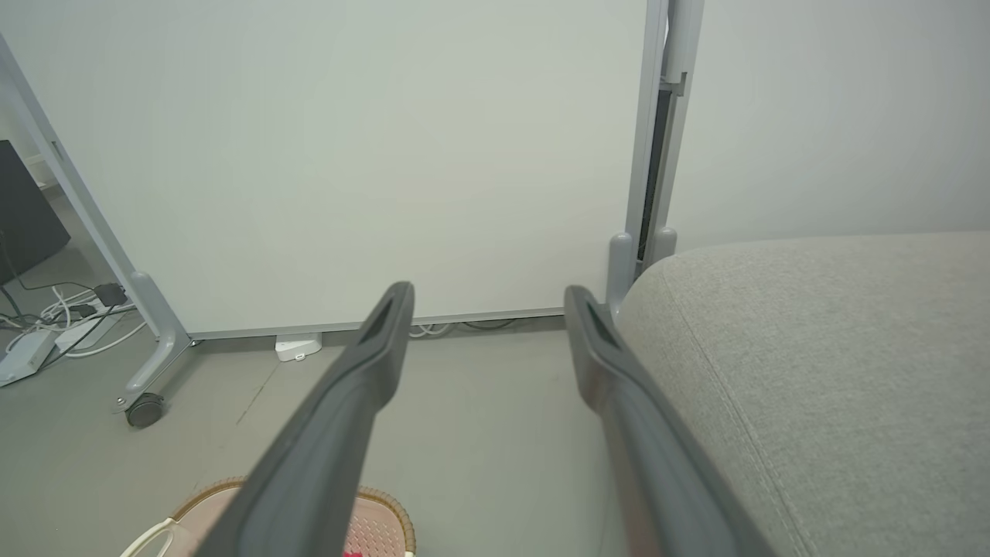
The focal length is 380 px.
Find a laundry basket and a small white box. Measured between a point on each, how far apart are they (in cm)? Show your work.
Laundry basket: pixel (380, 531), depth ≈ 42.6 cm
Small white box: pixel (294, 345), depth ≈ 82.6 cm
Offset in the image plane ≈ 33.6 cm
Depth offset = 82.6 − 42.6 = 40.0 cm
Distance = √(offset in the image plane² + depth offset²) = √(33.6² + 40.0²) = 52.2 cm
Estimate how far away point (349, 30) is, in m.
0.514
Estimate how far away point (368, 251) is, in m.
0.702
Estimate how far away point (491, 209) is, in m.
0.658
